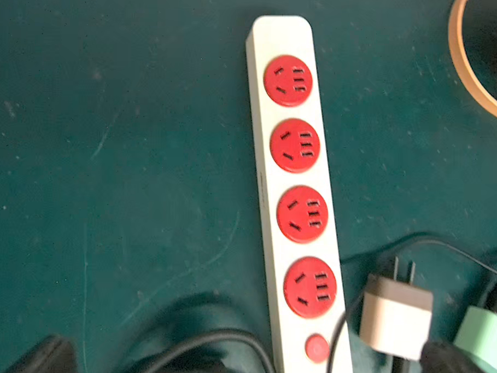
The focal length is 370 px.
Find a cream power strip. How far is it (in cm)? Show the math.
Pixel: (303, 267)
Edge pixels: (261, 213), (332, 206)
Span in pixels = √((332 - 261)² + (213 - 206)²) = 71 px
True span ≈ 4.9 cm
Distance from the camera = focal length · true span / span in pixels = 370 · 4.9 / 71 = 25.5 cm
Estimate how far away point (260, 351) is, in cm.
23.1
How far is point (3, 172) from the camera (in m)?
0.248
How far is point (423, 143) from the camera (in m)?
0.303
